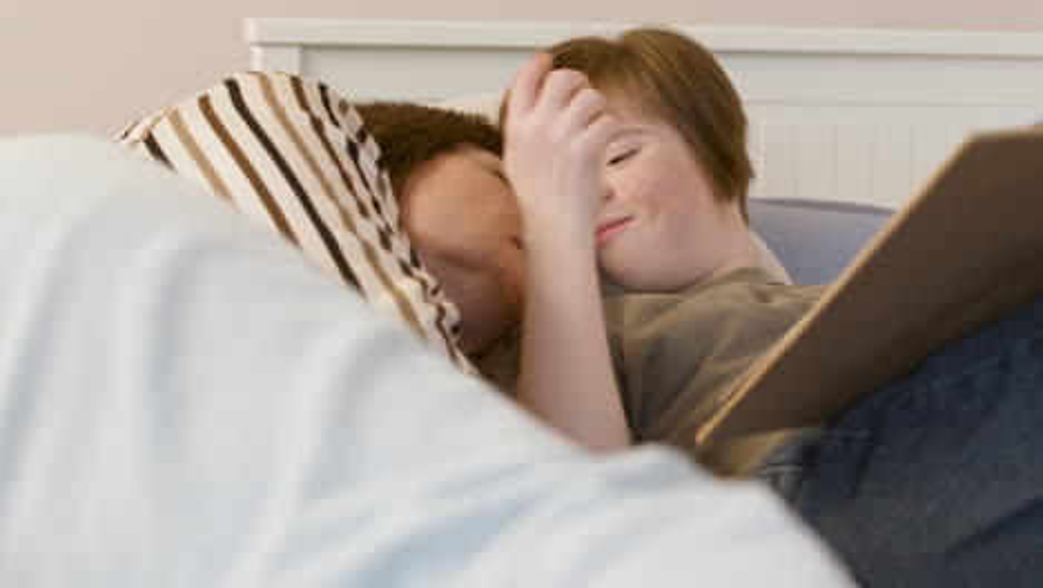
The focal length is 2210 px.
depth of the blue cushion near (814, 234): 2.2 m.
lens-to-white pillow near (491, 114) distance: 2.2 m.
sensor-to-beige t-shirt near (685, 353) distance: 1.7 m.
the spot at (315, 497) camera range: 1.0 m.
